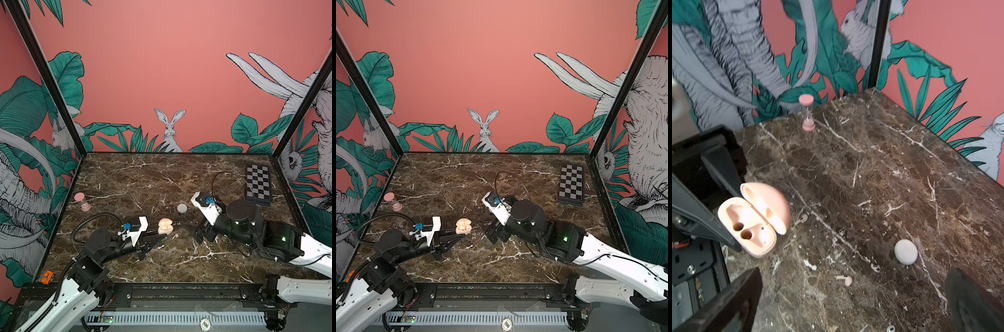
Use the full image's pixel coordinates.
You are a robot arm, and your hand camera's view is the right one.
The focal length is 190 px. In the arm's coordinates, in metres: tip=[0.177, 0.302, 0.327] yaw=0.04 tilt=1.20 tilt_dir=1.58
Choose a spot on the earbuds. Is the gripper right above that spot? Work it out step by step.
Earbuds: pixel (847, 278)
Where the gripper would land: (838, 329)
Offset right in the picture: about 0.014 m
Offset up in the picture: about 0.073 m
Picture right, in the arm's axes = (cos(yaw), sin(yaw)) = (cos(0.04), sin(0.04)) = (0.999, 0.040)
Picture up, in the arm's axes = (-sin(yaw), cos(yaw)) = (-0.040, 0.999)
Move = offset right * picture right + offset up * picture up = 0.014 * (0.999, 0.040) + 0.073 * (-0.040, 0.999) = (0.011, 0.073) m
Goal = tip + move = (0.177, 0.302) + (0.011, 0.073) = (0.188, 0.375) m
Distance to move = sqrt(0.011^2 + 0.073^2) = 0.074 m
Lined up (within 0.02 m)? 0.074 >= 0.02, so no
